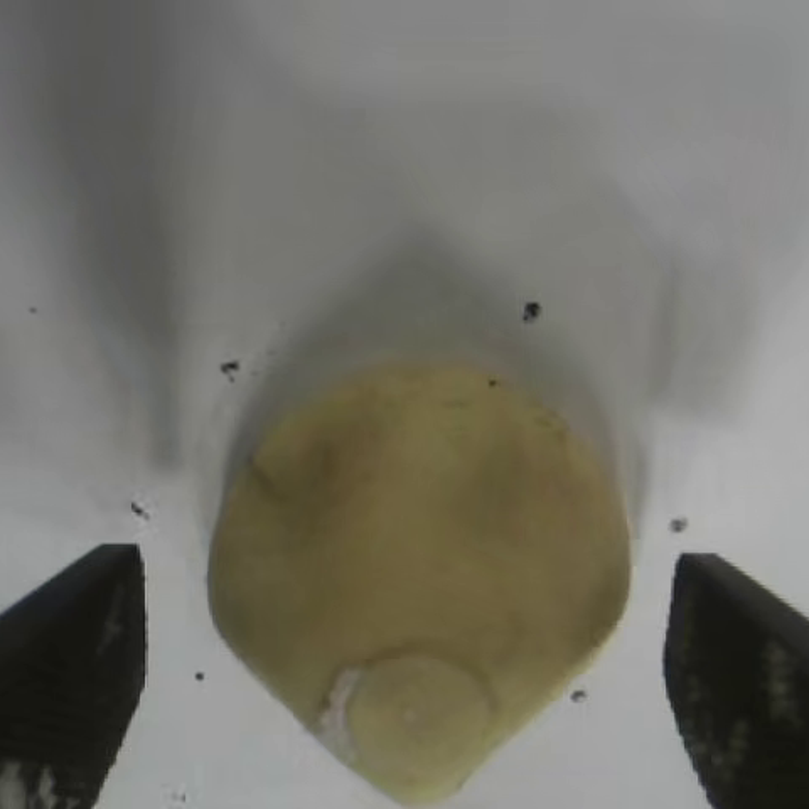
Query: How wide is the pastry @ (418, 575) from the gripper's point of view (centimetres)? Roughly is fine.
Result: About 6 cm.
